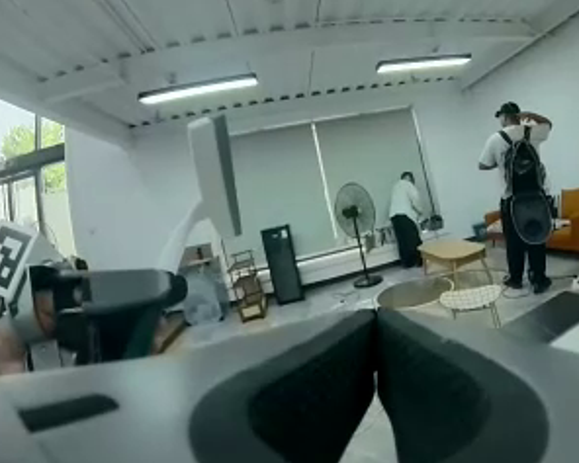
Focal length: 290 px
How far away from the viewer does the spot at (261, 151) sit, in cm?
roughly 441.2 cm
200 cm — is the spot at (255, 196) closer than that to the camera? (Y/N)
N
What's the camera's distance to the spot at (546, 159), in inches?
roughly 106.0 in
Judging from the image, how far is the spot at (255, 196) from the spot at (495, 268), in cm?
roughly 337.8 cm
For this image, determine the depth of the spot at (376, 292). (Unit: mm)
roughly 3548 mm
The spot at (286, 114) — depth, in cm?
roughly 427.6 cm
